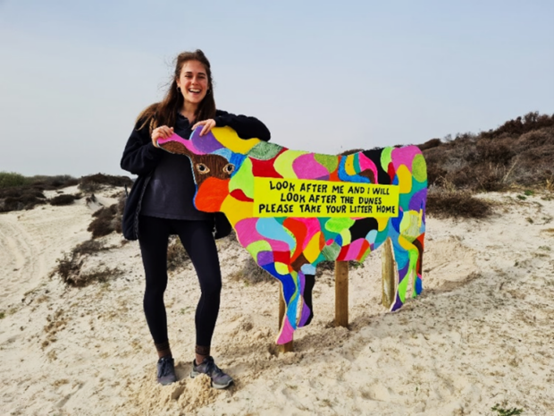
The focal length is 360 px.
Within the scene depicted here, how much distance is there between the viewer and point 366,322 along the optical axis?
326 centimetres

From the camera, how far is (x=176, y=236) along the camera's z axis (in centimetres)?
701

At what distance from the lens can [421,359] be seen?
2.65 meters

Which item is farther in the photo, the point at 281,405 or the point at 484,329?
the point at 484,329

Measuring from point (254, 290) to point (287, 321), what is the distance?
6.65 ft

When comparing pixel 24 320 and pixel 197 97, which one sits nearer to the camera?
pixel 197 97

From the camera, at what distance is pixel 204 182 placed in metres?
2.28

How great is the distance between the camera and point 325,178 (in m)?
2.80

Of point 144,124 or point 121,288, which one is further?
point 121,288

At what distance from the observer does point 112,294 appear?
5.06m

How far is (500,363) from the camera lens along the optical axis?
2551 mm

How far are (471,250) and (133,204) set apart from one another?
14.5 ft

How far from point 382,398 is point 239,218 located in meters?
1.48

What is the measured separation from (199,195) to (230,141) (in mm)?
444

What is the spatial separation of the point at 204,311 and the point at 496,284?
326cm

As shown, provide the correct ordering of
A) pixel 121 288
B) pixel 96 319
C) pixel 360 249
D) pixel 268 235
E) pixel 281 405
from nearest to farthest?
pixel 281 405 → pixel 268 235 → pixel 360 249 → pixel 96 319 → pixel 121 288

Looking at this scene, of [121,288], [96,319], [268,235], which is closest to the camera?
[268,235]

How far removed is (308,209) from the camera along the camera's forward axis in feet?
8.96

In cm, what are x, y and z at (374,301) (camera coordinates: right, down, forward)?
(108, 102, 394)

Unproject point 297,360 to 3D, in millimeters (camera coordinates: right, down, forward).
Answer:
(157, 1133, 2672)

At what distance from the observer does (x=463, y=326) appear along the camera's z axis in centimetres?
309

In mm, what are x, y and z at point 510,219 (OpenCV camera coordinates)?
(3704, 184, 5680)

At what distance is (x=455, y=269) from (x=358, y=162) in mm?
2386
